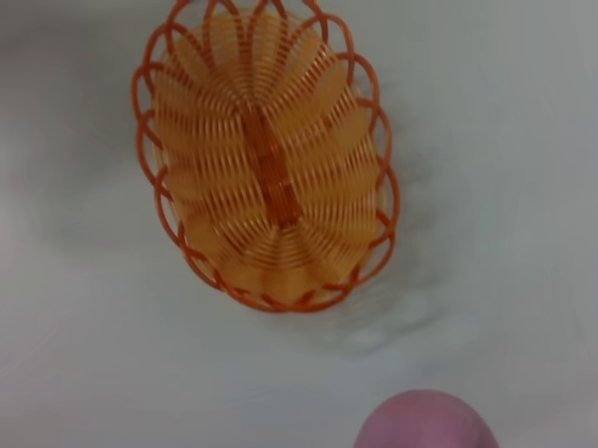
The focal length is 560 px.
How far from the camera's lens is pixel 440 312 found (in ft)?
0.986

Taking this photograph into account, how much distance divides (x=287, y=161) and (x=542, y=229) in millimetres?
146

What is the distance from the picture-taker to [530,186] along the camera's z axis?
324mm

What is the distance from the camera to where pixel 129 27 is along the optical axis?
0.346 metres

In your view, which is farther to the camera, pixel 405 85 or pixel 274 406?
pixel 405 85

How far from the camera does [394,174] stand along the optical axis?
0.323 metres

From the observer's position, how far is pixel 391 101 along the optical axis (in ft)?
1.106

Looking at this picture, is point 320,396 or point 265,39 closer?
point 320,396

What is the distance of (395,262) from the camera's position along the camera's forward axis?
30.8 centimetres

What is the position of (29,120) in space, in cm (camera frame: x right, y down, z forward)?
(-15.7, -6.0, 32.6)

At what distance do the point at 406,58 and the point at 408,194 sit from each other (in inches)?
3.48

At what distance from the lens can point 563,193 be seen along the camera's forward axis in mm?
323

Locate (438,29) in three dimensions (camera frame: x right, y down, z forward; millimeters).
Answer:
(83, -122, 353)

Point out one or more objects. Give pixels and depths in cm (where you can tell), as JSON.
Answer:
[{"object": "peach", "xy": [425, 425]}, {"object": "basket", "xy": [266, 178], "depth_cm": 31.2}]

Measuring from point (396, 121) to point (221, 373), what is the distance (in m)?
0.173

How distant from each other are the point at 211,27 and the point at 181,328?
16.7cm

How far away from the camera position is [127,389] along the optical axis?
284 millimetres
